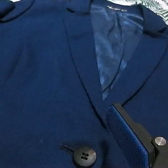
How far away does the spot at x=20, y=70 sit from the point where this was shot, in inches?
Its depth is about 7.6 inches.

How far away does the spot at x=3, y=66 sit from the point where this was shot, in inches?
Its depth is about 7.4 inches.

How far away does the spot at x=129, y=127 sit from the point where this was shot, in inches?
Its depth is about 3.7 inches.

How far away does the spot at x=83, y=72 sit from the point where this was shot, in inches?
Its depth is about 8.5 inches.

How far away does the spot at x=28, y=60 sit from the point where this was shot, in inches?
Its depth is about 8.2 inches.

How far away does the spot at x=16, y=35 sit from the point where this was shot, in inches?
Its depth is about 9.5 inches.

